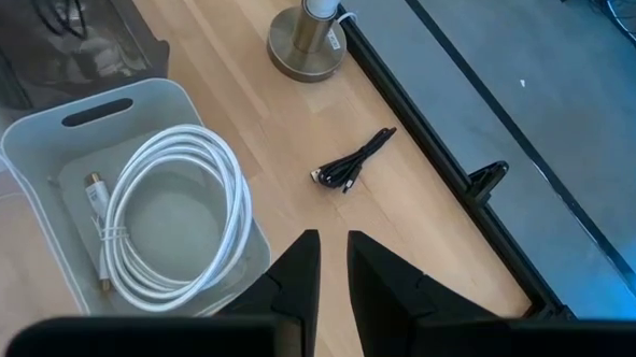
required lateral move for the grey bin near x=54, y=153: left
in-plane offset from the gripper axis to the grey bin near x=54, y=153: 22.4 centimeters to the left / 2.3 centimeters down
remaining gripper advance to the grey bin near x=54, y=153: 19.3 centimeters
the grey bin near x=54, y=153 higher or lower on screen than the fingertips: higher
